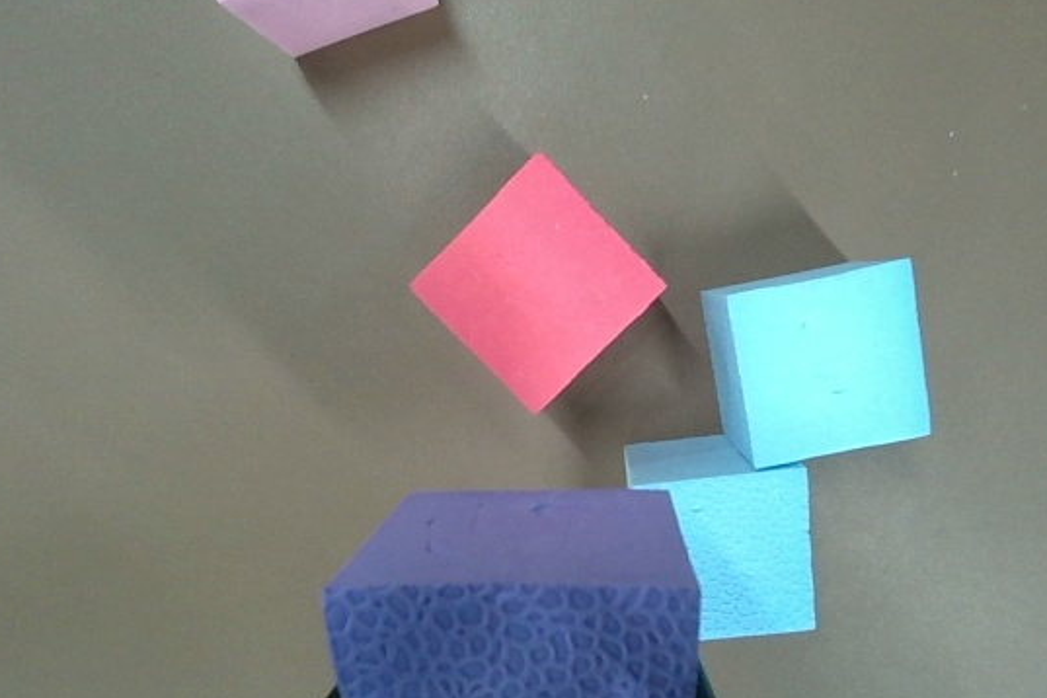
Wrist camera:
### If you listed the objects in the order a Hebrew reader scans a line, which comes last, the light blue block at pixel (815, 349) or the pink block at pixel (539, 283)?
A) the light blue block
B) the pink block
B

### Which side of the pink block at pixel (539, 283), left or right, should a spoon go if it must sit between the pink block at pixel (539, 283) and the light blue block at pixel (815, 349) in the picture?
A) left
B) right
B

### In a NumPy image array indexed as img[row, col] with row 0 at the top, is the row index of the purple block at pixel (513, 628) smaller than that of the pink block at pixel (539, 283)?
A) yes
B) no
B

### If the pink block at pixel (539, 283) and the purple block at pixel (513, 628) were towed in a line straight toward the camera, would the pink block at pixel (539, 283) be in front?
A) yes
B) no
B

### To get the pink block at pixel (539, 283) sharp after focusing on the purple block at pixel (513, 628), would the focus have to move farther out?
A) no
B) yes
B

